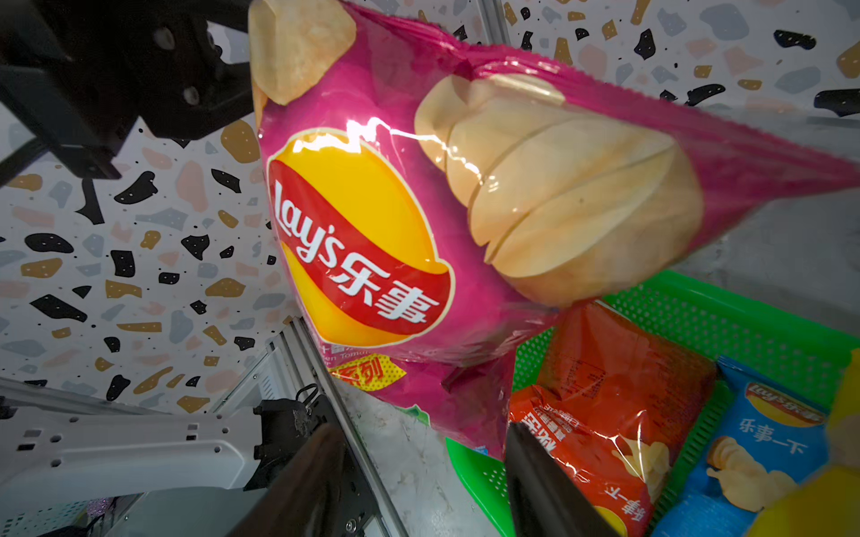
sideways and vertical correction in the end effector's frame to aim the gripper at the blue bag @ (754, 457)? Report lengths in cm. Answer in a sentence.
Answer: The in-plane displacement from the gripper axis to the blue bag @ (754, 457) amounts to 24.1 centimeters to the right and 12.7 centimeters down.
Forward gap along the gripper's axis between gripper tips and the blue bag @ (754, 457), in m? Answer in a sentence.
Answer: The blue bag @ (754, 457) lies ahead of the gripper tips, along the gripper axis, by 0.078 meters.
